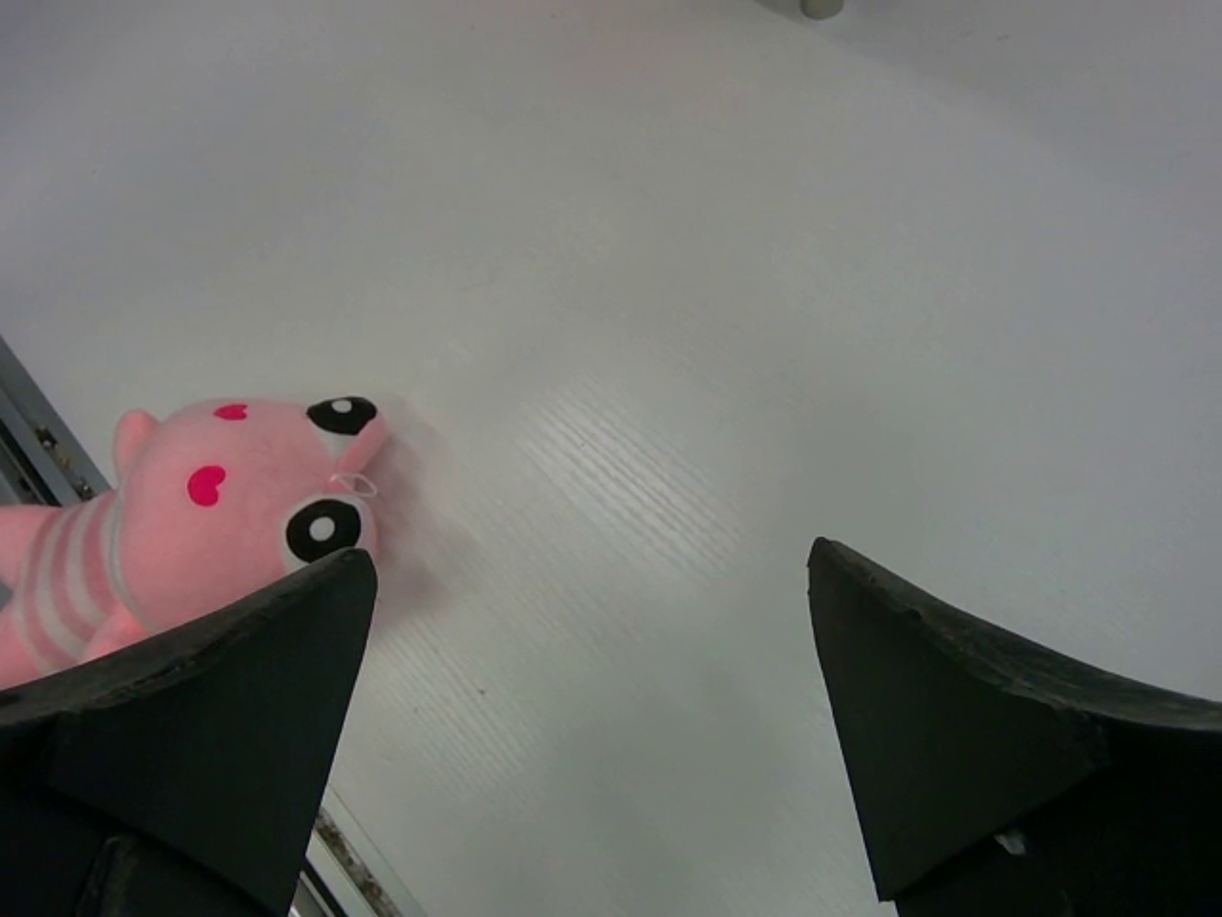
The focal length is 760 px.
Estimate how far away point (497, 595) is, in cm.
34.9
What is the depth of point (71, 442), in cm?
41.9
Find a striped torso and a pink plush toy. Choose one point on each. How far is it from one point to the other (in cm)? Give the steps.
Striped torso: at (62, 602), depth ≈ 32.0 cm
Pink plush toy: at (239, 491), depth ≈ 29.7 cm
Difference across the image ≈ 10.2 cm
Depth difference = 32.0 - 29.7 = 2.3 cm
Total distance = √(difference across the image² + depth difference²) = √(10.2² + 2.3²) = 10.5 cm
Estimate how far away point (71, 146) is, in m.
0.494
